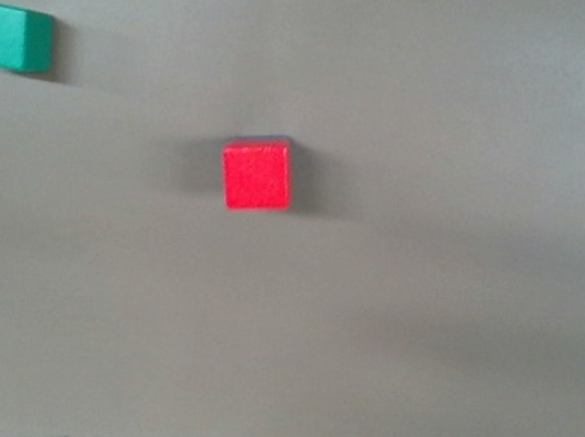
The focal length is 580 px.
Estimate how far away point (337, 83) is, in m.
0.519
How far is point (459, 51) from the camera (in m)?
0.509
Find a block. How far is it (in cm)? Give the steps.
Position in the image: (6, 36)
Edges: (2, 67), (13, 6)
Size in pixels = sqrt((13 - 2)**2 + (67 - 6)**2) = 62 px
Real size ~ 4.9 cm
Distance from the camera = focal length * real size / size in pixels = 580 * 4.9 / 62 = 45.8 cm
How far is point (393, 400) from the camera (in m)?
0.604
